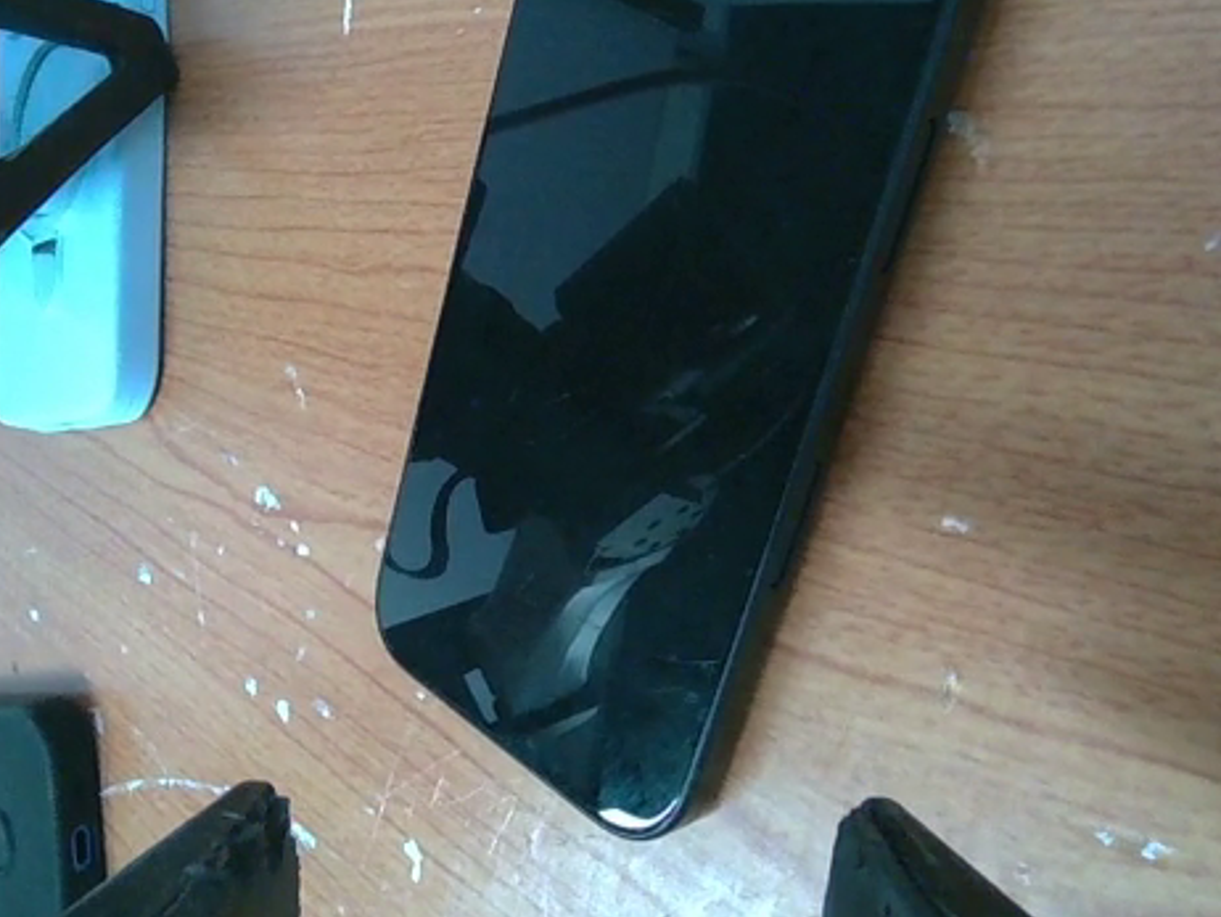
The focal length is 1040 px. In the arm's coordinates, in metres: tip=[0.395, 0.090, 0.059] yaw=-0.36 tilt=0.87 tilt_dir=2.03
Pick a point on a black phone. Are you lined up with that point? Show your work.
Black phone: pixel (741, 33)
Spot straight below the gripper: (823, 751)
Error right in the picture ≈ -0.003 m
Error up in the picture ≈ 0.092 m
Picture right, in the arm's axes = (cos(yaw), sin(yaw)) = (cos(-0.36), sin(-0.36)) = (0.936, -0.352)
Picture up, in the arm's axes = (-sin(yaw), cos(yaw)) = (0.352, 0.936)
Move = error right × picture right + error up × picture up = -0.003 × (0.936, -0.352) + 0.092 × (0.352, 0.936) = (0.030, 0.087) m
Goal = tip + move = (0.395, 0.090) + (0.030, 0.087) = (0.425, 0.177) m
Length of the move = √(0.030² + 0.087²) = 0.092 m
Lined up (within 0.02 m)? 0.092 ≥ 0.02, so no
